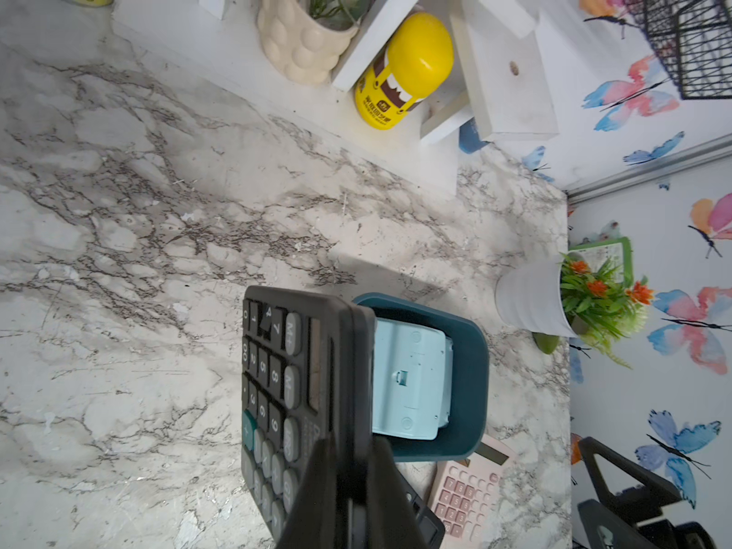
1. Distance of the black calculator at 284,380 from the lens (centimetres)? Round it. Reply in plain English.
In this image, the depth of the black calculator at 284,380 is roughly 12 centimetres.
2. Do you think the spot at pixel 57,270 or the spot at pixel 453,465 is closer to the camera? Reply in plain English.
Depth-wise, of the spot at pixel 57,270 and the spot at pixel 453,465, the nearer is the spot at pixel 57,270.
3. What's the straight distance from the spot at pixel 57,270 over to the black calculator at 284,380 (centimetres)? Round it. Reply in plain English.
distance from the spot at pixel 57,270 to the black calculator at 284,380 is roughly 26 centimetres
4. How far into the scene is the spot at pixel 606,234, counting from the camera (centimetres)? Round it. Reply in plain English.
Measured from the camera, the spot at pixel 606,234 is 74 centimetres away.
5. Now find how far the spot at pixel 453,465 is from the spot at pixel 162,492. [centimetres] Round it. Reply in plain English.
The actual distance between the spot at pixel 162,492 and the spot at pixel 453,465 is close to 37 centimetres.
6. Answer this for the image: the spot at pixel 331,318 closer to the camera than the spot at pixel 162,492? (Y/N)
Y
7. Depth estimate for the spot at pixel 368,390, please. [centimetres] Round it. Reply in plain English.
The range from the camera to the spot at pixel 368,390 is 8 centimetres.
